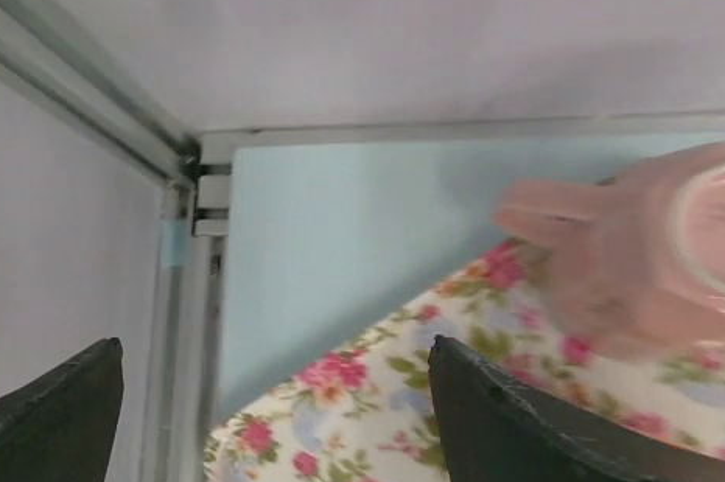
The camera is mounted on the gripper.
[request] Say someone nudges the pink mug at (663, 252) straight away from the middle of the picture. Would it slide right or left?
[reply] right
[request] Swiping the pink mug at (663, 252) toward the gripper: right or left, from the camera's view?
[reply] left
